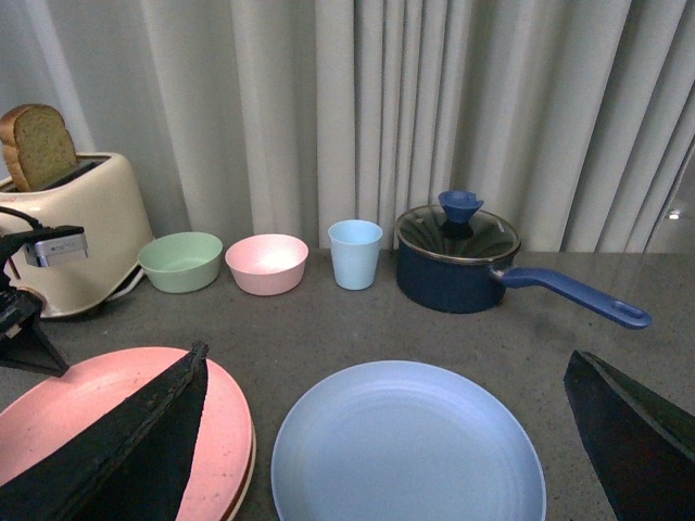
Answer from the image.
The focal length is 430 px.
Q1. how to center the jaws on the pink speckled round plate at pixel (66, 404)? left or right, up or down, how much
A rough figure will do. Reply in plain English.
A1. Move 11in to the left and 10in down to align with the pink speckled round plate at pixel (66, 404).

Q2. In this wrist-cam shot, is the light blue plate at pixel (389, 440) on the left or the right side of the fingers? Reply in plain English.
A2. Pretty sure it's right.

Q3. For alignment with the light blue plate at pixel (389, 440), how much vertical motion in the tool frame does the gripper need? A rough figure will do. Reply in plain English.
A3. Approximately 11in down.

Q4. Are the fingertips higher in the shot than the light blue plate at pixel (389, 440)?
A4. Yes.

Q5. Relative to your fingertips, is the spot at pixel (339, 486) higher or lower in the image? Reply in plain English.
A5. In the image, the spot at pixel (339, 486) appears lower than the fingertips.

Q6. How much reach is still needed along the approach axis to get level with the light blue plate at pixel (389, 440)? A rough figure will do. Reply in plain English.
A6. About 7in, forward only.

